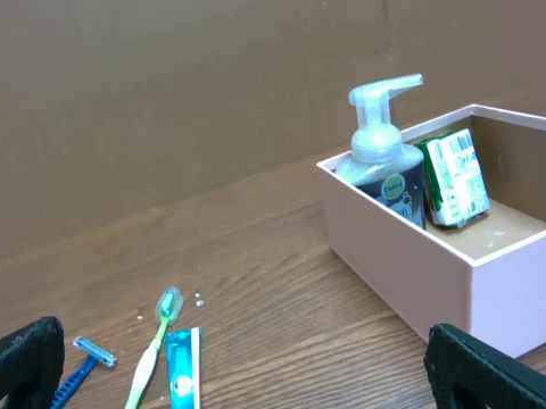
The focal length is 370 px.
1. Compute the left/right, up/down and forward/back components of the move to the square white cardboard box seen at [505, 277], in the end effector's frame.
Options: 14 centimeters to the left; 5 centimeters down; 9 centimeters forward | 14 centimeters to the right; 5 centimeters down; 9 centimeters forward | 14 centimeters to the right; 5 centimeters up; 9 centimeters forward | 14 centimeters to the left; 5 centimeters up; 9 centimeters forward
14 centimeters to the right; 5 centimeters down; 9 centimeters forward
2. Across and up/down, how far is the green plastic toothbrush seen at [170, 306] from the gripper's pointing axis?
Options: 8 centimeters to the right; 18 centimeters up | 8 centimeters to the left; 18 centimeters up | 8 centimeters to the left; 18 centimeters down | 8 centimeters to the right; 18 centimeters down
8 centimeters to the left; 18 centimeters down
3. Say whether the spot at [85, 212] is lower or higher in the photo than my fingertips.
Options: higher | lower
higher
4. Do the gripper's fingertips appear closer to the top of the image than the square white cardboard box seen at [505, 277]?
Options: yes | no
no
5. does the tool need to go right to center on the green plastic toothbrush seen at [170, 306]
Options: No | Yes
No
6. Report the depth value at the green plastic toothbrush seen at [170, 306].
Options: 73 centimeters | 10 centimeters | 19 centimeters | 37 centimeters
37 centimeters
